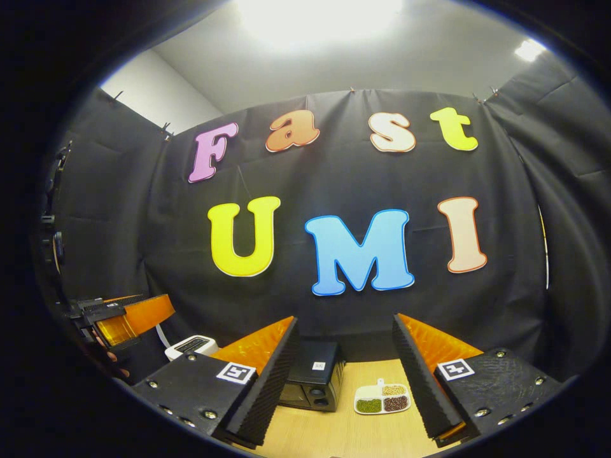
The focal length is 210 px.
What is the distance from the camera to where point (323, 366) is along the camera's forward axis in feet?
1.33

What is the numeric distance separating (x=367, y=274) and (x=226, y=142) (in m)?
0.87

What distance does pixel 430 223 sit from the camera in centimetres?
59.7

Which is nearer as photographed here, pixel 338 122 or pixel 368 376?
pixel 368 376

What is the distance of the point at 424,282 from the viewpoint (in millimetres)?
579

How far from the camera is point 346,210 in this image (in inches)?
26.44

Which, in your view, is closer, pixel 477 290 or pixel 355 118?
pixel 477 290

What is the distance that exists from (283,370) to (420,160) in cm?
79.4

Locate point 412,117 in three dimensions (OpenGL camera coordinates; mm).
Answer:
(432, 558, -664)

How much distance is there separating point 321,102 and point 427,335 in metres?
0.98

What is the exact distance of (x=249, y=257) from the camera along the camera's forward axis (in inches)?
27.78

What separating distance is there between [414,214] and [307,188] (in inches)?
15.23

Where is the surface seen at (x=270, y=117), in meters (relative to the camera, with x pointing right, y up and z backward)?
(-0.183, 0.566, -0.786)

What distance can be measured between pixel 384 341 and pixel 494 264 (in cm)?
53.2

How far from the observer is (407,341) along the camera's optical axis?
92 millimetres

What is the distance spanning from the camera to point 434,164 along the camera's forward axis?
2.018ft

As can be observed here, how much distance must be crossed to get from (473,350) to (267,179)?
2.502ft

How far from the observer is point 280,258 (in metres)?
0.69

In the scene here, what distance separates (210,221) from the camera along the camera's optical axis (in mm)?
767

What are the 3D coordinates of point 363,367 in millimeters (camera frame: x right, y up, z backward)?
(185, -588, -569)
